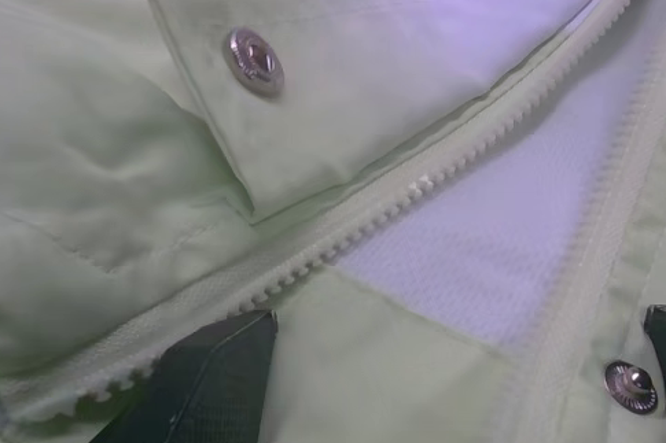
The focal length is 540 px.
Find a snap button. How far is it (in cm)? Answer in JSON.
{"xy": [254, 61], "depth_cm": 9.5}
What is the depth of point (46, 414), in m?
0.079
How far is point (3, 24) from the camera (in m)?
0.082
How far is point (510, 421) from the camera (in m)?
0.088
